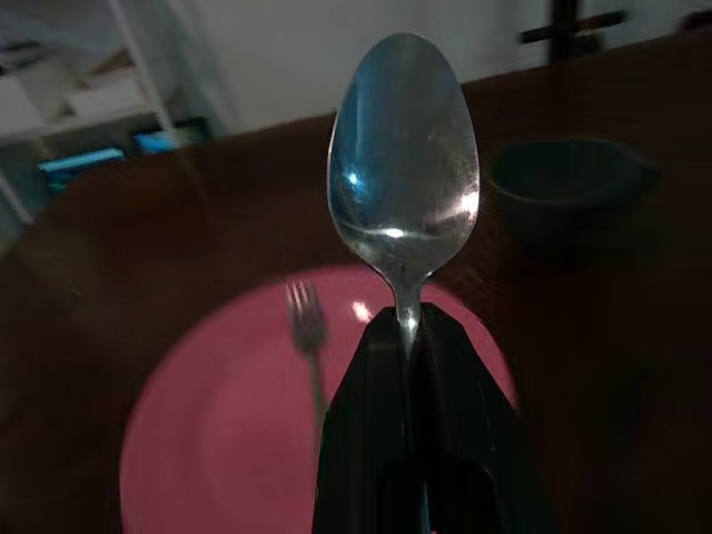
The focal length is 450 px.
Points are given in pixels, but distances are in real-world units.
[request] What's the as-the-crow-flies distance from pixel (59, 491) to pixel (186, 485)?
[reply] 88mm
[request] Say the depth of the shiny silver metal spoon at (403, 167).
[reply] 123mm
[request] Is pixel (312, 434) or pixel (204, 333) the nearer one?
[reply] Pixel (312, 434)
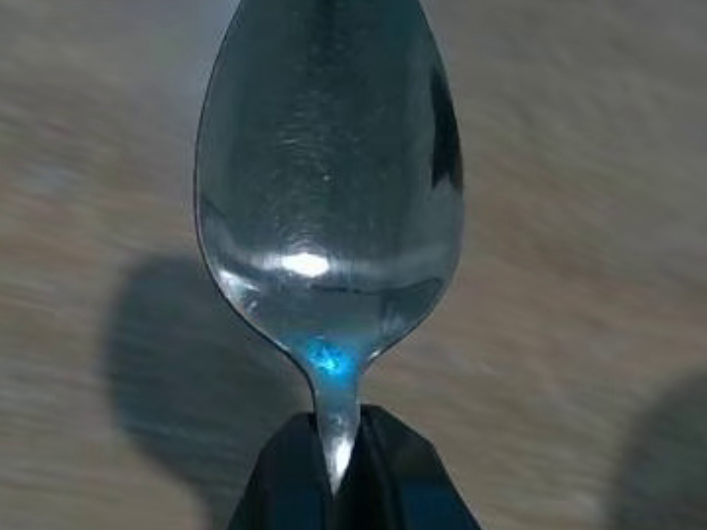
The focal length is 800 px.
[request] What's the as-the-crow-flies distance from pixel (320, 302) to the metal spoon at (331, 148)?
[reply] 23mm
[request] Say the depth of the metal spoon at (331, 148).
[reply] 119mm
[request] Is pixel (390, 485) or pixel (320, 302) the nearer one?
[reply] Pixel (390, 485)
